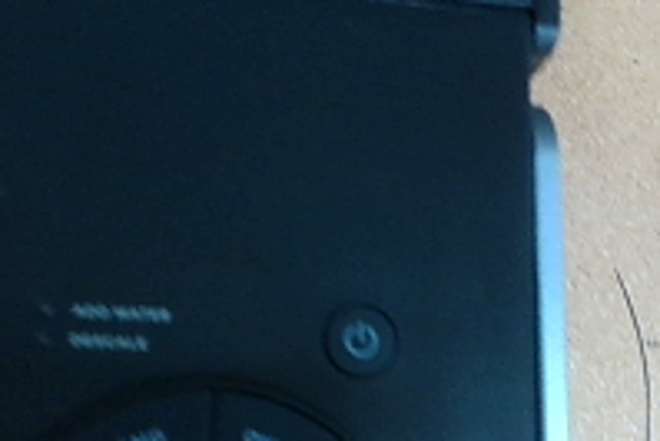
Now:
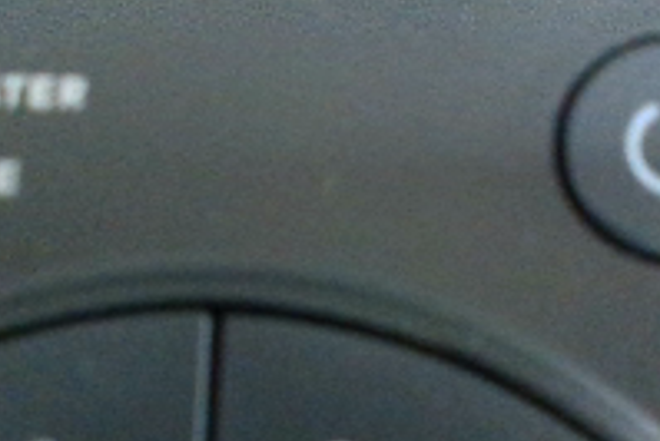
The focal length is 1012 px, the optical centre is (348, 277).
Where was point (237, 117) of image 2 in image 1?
[220, 325]
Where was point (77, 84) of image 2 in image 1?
[167, 312]
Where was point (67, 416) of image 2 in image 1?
[166, 423]
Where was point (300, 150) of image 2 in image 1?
[241, 337]
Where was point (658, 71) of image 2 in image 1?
[356, 315]
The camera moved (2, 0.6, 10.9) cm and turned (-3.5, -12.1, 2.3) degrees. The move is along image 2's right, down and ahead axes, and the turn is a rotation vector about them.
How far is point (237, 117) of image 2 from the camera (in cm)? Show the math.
Match in image 1: (220, 325)
Lens distortion: small
Corrected for the turn = (220, 325) rotated by (3.5, 12.1, -2.3) degrees = (435, 264)
Disparity in x = 435 - 237 = 198 px
Pixels from centre = 435 - 348 = 87 px
Depth = (focal length × move right - pixels from centre × move ahead) / disparity = (1012 × 2 - 87 × 10.9) / 198 = (2024 - 948.3) / 198 = 1075.7 / 198 = 5.4 cm
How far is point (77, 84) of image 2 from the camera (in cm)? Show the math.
Match in image 1: (167, 312)
Lens distortion: small
Corrected for the turn = (167, 312) rotated by (3.5, 12.1, -2.3) degrees = (383, 253)
Disparity in x = 383 - 77 = 306 px
Pixels from centre = 383 - 348 = 35 px
Depth = (focal length × move right - pixels from centre × move ahead) / disparity = (1012 × 2 - 35 × 10.9) / 306 = (2024 - 381.5) / 306 = 1642.5 / 306 = 5.4 cm
